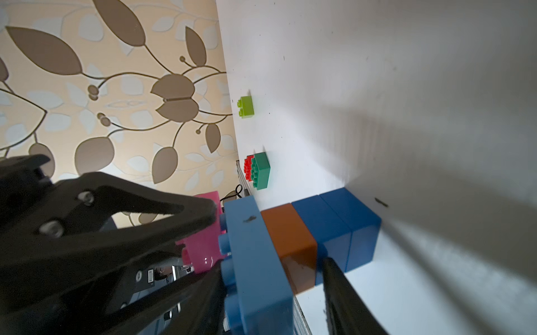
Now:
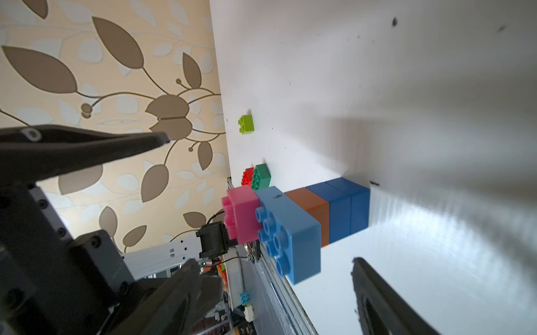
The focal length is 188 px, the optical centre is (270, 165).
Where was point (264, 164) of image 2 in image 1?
[264, 153]
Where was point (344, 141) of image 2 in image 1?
[346, 139]
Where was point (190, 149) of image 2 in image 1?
[198, 131]
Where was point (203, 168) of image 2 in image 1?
[211, 151]
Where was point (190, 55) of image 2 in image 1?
[193, 29]
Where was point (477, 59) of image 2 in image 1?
out of view
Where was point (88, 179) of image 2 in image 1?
[101, 160]
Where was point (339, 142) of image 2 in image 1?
[340, 139]
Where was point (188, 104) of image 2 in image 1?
[193, 83]
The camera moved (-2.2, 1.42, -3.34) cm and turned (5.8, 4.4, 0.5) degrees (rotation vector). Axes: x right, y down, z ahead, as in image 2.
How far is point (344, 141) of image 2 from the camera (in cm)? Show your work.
Same point in image 1: (346, 139)
Lens distortion: small
Corrected for the turn = (346, 139) rotated by (-5.8, -4.4, -0.5) degrees = (329, 158)
Parallax in y = 158 - 141 = 17 px
Pixels from centre = 158 - 165 = -7 px
Depth = (focal length * move down - pixels from centre * move ahead) / parallax = (188 * 1.42 - (-7) * (-3.34)) / 17 = (266.96 - 23.38) / 17 = 243.58 / 17 = 14.3 cm
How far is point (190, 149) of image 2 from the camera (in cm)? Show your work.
Same point in image 1: (198, 131)
Lens distortion: small
Corrected for the turn = (198, 131) rotated by (-5.8, -4.4, -0.5) degrees = (182, 150)
Parallax in x = 182 - 190 = -8 px, too small to triangulate
Depth by eye: about 80.9 cm
